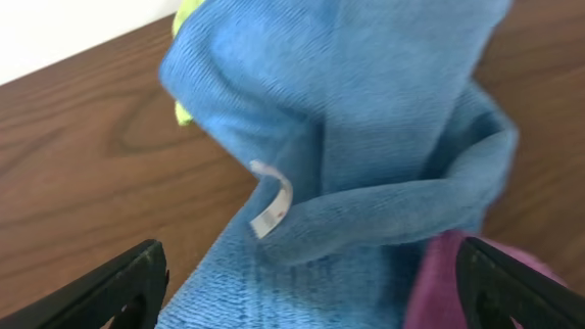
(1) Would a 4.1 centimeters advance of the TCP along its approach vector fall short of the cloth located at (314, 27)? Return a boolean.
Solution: true
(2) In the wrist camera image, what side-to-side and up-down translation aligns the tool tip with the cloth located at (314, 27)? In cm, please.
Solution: right 0.4, up 5.6
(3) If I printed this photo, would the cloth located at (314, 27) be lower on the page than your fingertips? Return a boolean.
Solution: false
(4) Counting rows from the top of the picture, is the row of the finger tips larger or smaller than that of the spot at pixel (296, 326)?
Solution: smaller
